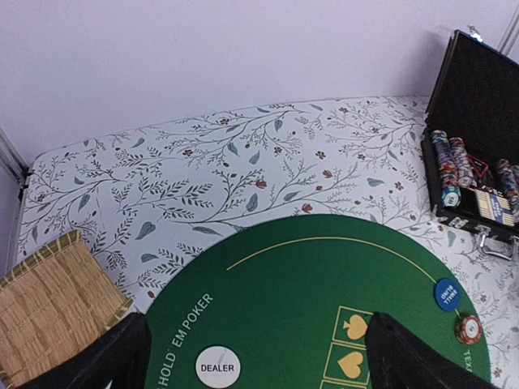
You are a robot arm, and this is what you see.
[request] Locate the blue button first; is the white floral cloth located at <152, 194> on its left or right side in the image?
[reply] Left
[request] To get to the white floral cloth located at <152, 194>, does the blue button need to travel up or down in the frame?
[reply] Up
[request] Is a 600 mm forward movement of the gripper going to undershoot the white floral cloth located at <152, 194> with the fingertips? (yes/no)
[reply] No
